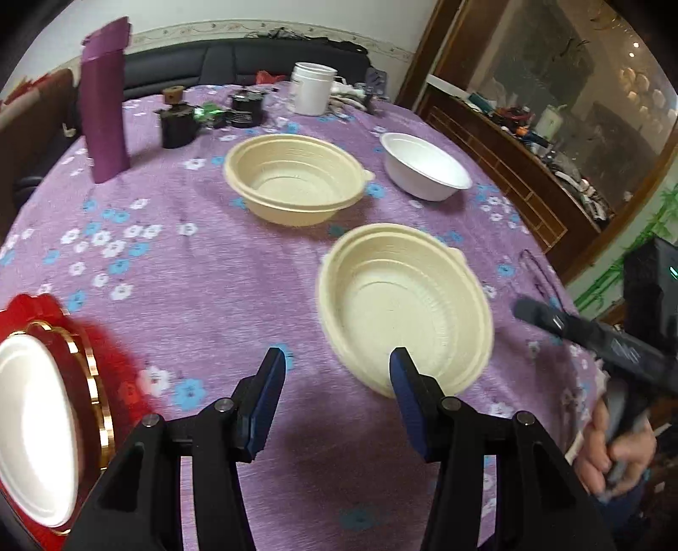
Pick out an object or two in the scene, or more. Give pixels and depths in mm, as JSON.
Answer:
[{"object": "purple flowered tablecloth", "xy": [204, 276], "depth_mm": 197}]

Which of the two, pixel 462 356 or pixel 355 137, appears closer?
pixel 462 356

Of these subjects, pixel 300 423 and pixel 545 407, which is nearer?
pixel 300 423

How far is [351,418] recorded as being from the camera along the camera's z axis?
165 mm

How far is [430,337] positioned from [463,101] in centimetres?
131.2

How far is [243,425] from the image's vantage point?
69 millimetres

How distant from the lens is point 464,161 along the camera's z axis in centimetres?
47.0

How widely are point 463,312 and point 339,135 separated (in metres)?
0.372

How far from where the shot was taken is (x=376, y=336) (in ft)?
0.638

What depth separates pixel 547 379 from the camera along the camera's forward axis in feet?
0.739

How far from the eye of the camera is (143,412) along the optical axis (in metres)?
0.123

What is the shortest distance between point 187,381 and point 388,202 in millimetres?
284

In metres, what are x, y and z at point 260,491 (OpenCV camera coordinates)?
(-0.048, 0.128, 0.119)

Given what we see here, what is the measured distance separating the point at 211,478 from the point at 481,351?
18.6 centimetres

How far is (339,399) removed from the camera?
0.171m

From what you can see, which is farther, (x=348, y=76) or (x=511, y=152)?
(x=348, y=76)

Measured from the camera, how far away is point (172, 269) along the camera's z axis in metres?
0.190

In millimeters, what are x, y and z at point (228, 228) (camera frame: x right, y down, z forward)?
(-106, -54, 231)
